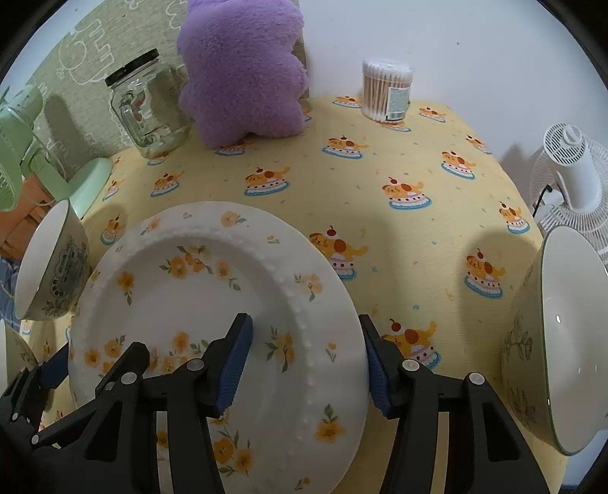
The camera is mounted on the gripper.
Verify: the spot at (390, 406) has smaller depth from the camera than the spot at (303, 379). yes
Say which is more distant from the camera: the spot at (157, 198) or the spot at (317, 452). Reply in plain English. The spot at (157, 198) is further away.
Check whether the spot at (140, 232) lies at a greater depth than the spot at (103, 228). no
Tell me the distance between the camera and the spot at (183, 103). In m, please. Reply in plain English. Looks like 0.186 m.
